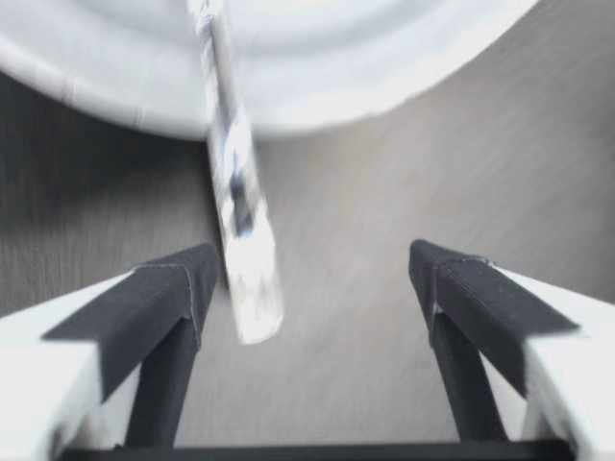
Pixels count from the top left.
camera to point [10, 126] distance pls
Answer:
Looks like 0.178 metres.
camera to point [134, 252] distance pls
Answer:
Looks like 0.201 metres.
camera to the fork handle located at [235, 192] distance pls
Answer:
Looks like 0.203 metres.
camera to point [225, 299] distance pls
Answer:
Looks like 0.216 metres.
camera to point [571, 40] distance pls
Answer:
Looks like 0.224 metres.
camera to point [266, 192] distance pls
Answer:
Looks like 0.208 metres.
